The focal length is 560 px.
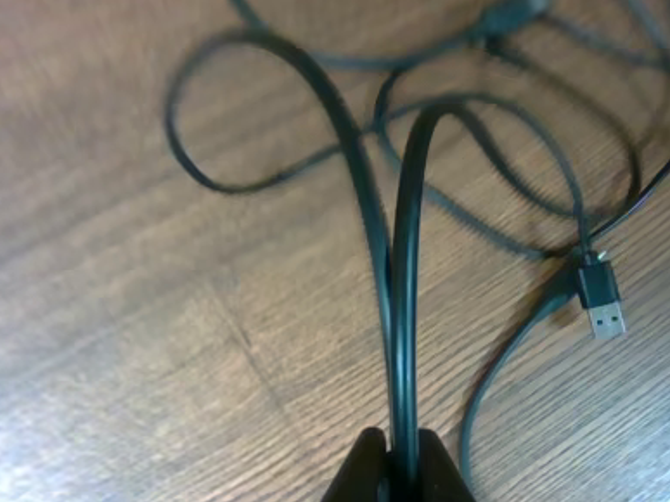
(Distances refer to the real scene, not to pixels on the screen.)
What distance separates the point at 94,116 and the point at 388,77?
0.123 m

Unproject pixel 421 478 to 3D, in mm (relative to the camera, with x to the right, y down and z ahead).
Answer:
(12, 30, 73)

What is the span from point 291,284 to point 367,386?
50mm

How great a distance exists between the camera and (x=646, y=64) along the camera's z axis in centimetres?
25.4

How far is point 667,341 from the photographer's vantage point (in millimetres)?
228

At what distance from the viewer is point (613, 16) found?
25.8 centimetres

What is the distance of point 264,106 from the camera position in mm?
242

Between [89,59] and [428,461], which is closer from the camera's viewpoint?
[428,461]

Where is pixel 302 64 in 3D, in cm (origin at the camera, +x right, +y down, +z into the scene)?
(-1.3, -8.1, 24.6)

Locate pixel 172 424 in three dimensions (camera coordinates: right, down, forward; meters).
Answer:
(-0.059, 0.065, 0.217)

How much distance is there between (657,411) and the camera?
22.3 centimetres

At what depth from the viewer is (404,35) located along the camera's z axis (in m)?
0.251

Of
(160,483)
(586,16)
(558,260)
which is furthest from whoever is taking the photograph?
(586,16)

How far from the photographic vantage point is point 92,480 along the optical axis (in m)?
0.213

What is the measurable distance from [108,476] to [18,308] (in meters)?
0.071

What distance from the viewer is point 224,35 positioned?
24.7cm

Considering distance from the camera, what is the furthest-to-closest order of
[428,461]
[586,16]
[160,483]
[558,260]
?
1. [586,16]
2. [558,260]
3. [160,483]
4. [428,461]

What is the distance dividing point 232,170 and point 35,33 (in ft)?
0.324

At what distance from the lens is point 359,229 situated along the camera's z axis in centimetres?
23.3

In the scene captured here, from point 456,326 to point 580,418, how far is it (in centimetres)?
6.4

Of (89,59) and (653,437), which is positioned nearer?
(653,437)

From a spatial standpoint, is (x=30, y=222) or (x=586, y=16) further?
(x=586, y=16)

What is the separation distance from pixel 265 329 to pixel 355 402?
45mm
